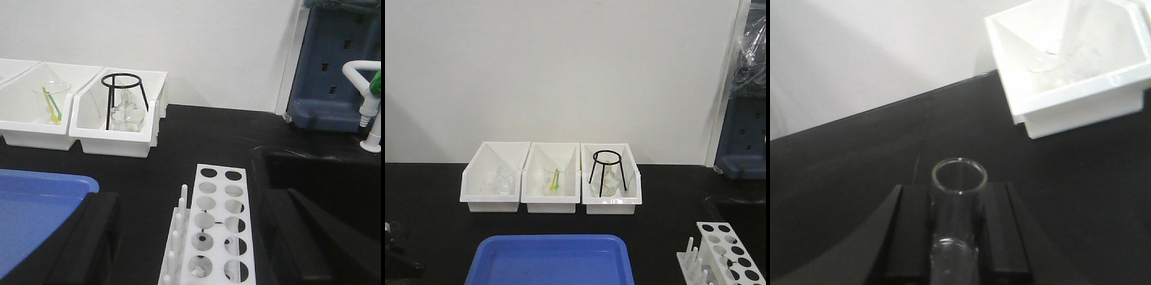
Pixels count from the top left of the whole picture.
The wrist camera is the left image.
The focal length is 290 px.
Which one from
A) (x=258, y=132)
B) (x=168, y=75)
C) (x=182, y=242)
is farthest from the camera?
(x=168, y=75)

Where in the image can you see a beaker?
[50, 95]

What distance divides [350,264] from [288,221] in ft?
0.08

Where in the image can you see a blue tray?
(35, 201)

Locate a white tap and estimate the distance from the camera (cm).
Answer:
(372, 101), 45.3 cm

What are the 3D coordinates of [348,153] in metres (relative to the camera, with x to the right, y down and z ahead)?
(0.347, 0.042, 0.651)

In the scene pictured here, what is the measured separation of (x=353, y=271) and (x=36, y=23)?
33.91 inches

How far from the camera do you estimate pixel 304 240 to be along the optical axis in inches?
3.35

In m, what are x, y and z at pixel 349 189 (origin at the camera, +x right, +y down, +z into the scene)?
(0.301, 0.104, 0.563)

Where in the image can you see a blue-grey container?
(339, 66)

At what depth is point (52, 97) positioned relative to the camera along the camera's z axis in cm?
61.1

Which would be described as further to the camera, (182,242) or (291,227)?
(182,242)

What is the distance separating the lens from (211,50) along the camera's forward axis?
74.4 centimetres

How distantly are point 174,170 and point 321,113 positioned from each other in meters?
0.39

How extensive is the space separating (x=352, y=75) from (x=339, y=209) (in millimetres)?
236

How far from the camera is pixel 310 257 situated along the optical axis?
79 mm

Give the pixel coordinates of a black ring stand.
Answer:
[111,98]

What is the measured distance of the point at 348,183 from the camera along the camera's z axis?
579 mm

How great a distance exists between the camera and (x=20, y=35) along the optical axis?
2.526 ft

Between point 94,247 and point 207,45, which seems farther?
point 207,45

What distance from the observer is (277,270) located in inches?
3.67

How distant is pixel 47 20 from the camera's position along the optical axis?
0.74 metres

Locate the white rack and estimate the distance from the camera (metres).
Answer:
(217,237), 0.312 metres
